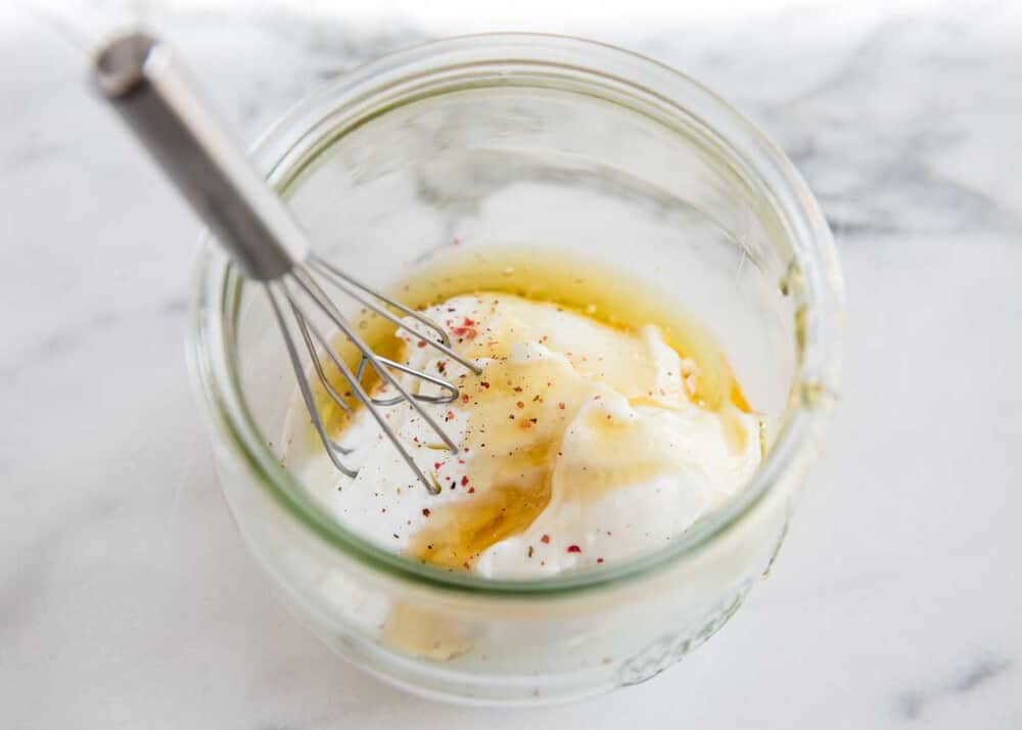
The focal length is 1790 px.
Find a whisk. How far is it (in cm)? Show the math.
Location: (267, 241)
Edges: (111, 41), (438, 491)
Size in the image = √((438 − 111)² + (491 − 41)²) = 556 px
Real size ≈ 8.0 cm
Depth = focal length × real size / size in the image = 1790 × 8.0 / 556 = 25.8 cm
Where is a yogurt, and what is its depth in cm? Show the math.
Location: (539, 448)
Edges: (293, 468), (759, 423)
Size in the image = √((759 − 293)² + (468 − 423)²) = 468 px
Real size ≈ 8.5 cm
Depth = focal length × real size / size in the image = 1790 × 8.5 / 468 = 32.5 cm
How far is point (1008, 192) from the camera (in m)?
0.397
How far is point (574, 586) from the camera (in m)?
0.274
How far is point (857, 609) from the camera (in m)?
0.356
